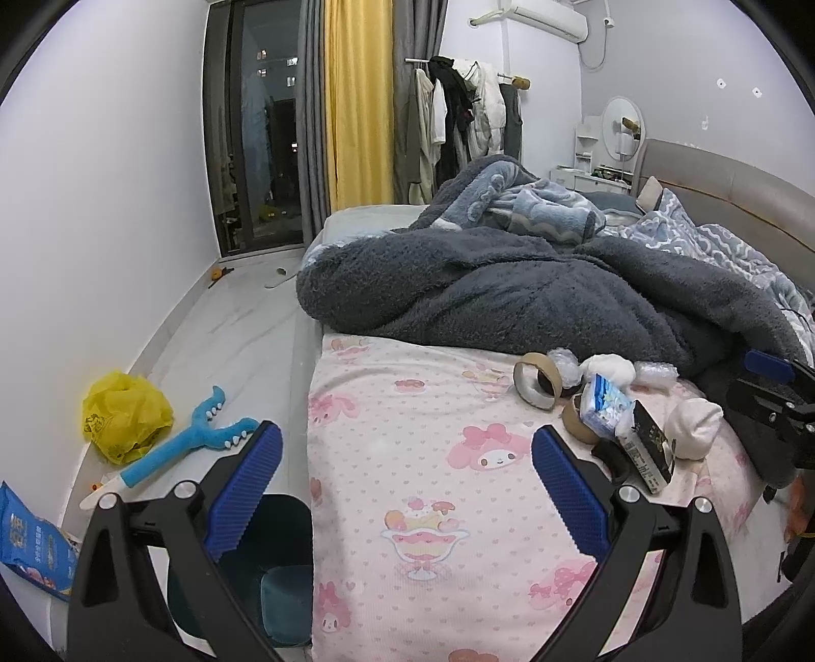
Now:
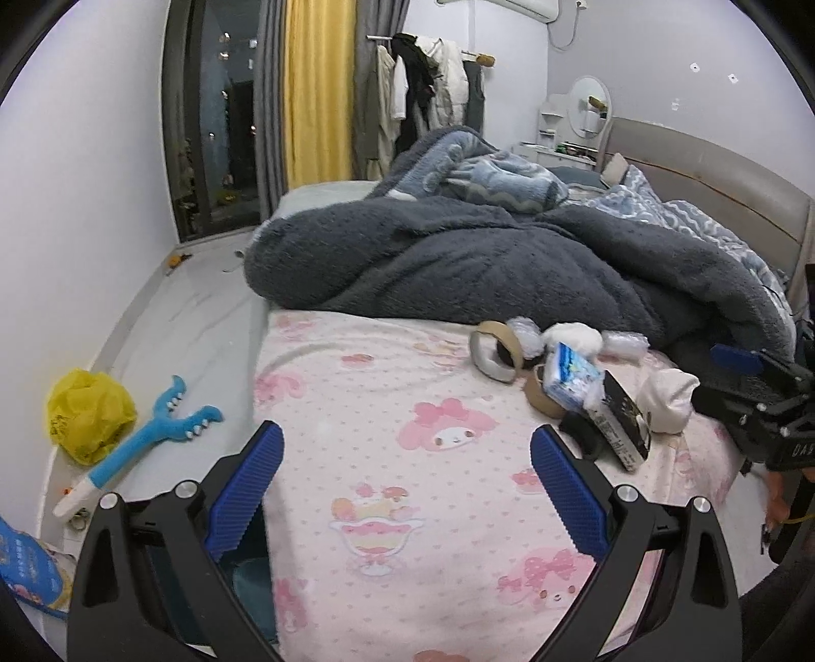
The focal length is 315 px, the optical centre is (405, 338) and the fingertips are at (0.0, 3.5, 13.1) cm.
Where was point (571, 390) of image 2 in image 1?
[604, 418]
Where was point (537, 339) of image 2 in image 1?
[575, 370]
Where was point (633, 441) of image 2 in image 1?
[658, 465]
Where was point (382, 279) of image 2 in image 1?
[433, 309]
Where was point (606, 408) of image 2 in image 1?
[635, 435]
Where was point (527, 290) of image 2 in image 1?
[567, 322]
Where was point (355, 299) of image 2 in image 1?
[407, 326]
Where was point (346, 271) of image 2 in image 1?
[400, 300]
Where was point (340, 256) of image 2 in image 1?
[394, 286]
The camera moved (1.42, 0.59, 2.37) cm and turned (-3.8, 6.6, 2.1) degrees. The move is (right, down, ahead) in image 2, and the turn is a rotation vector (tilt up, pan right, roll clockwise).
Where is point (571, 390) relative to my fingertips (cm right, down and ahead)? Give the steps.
Match in image 1: (604, 418)
Lens distortion: too large to triangulate
Depth ≈ 22.0 cm
Right of the camera ≈ 13.0 cm
Down from the camera ≈ 4.1 cm
From the fingertips = (right, down, depth) - fingertips = (13.0, 4.1, 22.0) - (0.0, 3.5, 13.1) = (13.0, 0.6, 8.9) cm
Between the fingers? no
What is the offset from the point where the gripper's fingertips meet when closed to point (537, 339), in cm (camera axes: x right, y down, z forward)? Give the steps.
Match in image 1: (575, 370)
Lens distortion: too large to triangulate
Depth ≈ 27.4 cm
Right of the camera ≈ 12.2 cm
Down from the camera ≈ 0.1 cm
From the fingertips = (right, down, depth) - fingertips = (12.2, 0.1, 27.4) - (0.0, 3.5, 13.1) = (12.2, -3.4, 14.3) cm
Between the fingers? no
